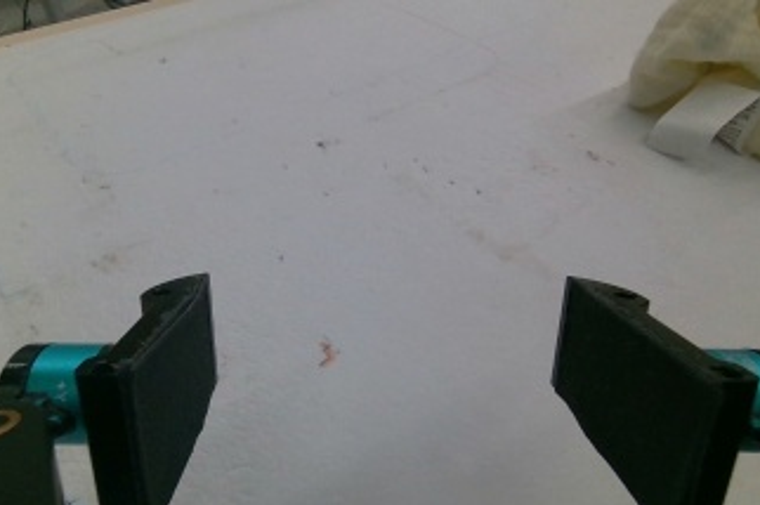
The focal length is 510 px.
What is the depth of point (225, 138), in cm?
28.6
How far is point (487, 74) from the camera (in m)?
0.348
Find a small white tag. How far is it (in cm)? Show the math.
Location: (718, 112)
Edge pixels: (668, 112), (749, 132)
Span in the image = √((749 - 668)² + (132 - 112)²) = 83 px
Actual span ≈ 4.4 cm
Distance = focal length · actual span / span in the image = 510 · 4.4 / 83 = 27.0 cm
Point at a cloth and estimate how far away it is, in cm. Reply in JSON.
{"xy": [756, 43], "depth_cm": 26.2}
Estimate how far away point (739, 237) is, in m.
0.231
